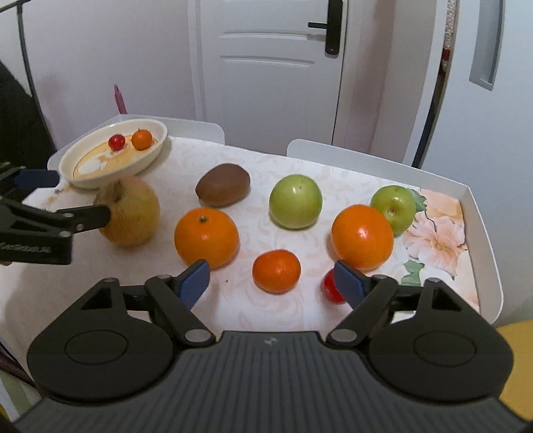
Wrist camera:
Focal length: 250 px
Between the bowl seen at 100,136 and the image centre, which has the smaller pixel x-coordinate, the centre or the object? the object
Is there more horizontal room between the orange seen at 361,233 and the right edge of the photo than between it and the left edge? no
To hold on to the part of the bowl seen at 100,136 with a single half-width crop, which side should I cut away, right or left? right
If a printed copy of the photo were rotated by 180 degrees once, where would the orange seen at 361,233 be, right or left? left
